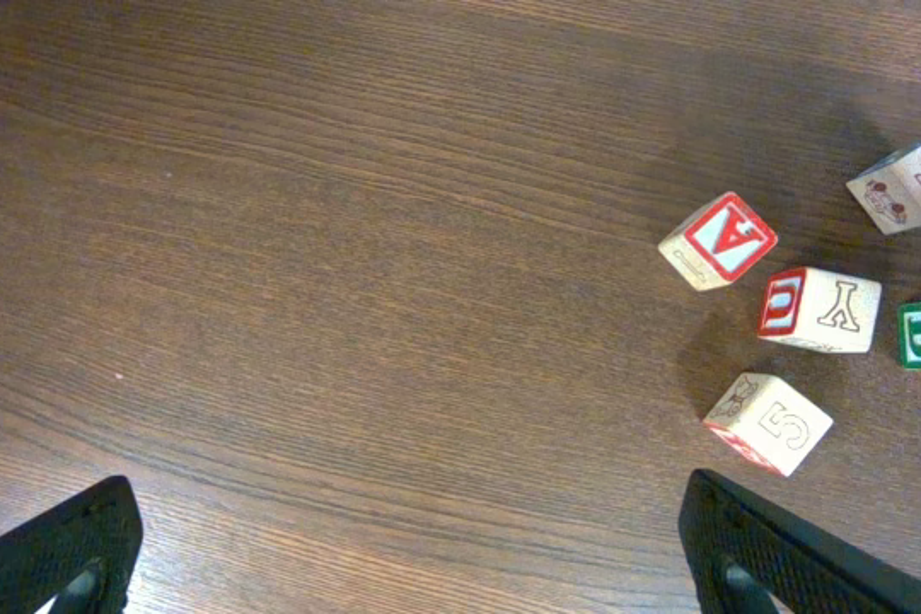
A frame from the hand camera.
[INFO] the plain-faced block at (819, 306) lateral side: Right
[INFO] fingertip plane to the plain-faced block at (819, 306): 0.138 m
